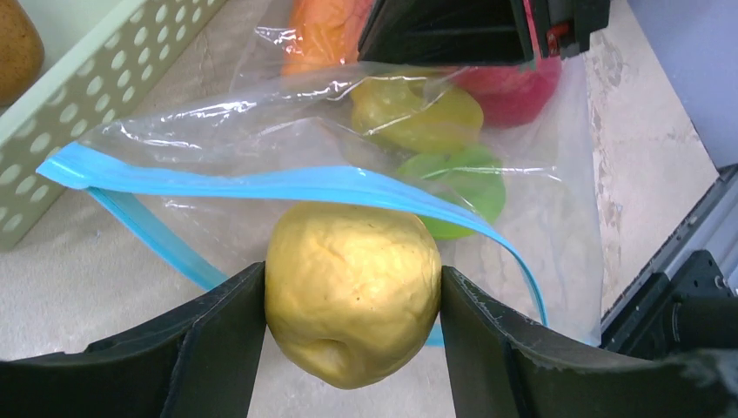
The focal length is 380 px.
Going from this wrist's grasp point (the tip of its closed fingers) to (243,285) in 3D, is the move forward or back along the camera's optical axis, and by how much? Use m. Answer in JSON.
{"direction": "back", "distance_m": 0.033}

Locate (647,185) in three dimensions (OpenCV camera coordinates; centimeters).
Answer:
(28.9, -2.6, 39.2)

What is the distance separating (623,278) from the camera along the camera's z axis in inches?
13.60

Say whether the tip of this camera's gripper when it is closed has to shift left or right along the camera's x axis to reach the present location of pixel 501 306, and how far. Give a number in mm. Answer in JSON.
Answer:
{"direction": "right", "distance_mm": 41}

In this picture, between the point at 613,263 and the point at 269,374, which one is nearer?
the point at 269,374

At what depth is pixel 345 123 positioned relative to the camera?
0.763 ft

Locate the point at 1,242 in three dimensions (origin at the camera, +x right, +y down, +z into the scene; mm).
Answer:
(-159, 14, 158)

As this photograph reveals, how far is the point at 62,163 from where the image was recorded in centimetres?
12.2

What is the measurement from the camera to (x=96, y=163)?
126mm

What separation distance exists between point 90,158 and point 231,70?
0.12 metres

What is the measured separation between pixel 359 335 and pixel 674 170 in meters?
0.47

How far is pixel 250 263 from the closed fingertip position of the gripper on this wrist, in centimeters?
8.9

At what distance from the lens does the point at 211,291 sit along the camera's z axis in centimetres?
10.9

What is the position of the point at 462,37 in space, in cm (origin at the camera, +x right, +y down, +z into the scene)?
(3.8, -7.4, 15.9)

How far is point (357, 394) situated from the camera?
0.22 m

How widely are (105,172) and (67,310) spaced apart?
9.3 centimetres

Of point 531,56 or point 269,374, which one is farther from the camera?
point 269,374

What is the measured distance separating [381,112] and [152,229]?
136 mm

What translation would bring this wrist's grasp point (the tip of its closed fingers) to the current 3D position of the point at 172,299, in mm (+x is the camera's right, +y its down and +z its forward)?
(-96, 21, 44)

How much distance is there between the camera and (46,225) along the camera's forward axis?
17.7cm

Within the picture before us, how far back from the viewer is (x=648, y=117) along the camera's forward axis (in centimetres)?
42.0

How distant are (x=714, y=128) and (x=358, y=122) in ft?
1.75

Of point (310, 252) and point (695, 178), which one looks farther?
point (695, 178)

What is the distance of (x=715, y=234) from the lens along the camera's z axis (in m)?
0.42

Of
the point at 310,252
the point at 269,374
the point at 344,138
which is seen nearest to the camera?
the point at 310,252

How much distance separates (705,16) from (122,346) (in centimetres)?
64.8

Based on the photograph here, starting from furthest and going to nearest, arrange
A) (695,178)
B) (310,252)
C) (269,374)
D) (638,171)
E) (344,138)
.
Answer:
(695,178) > (638,171) > (344,138) > (269,374) > (310,252)
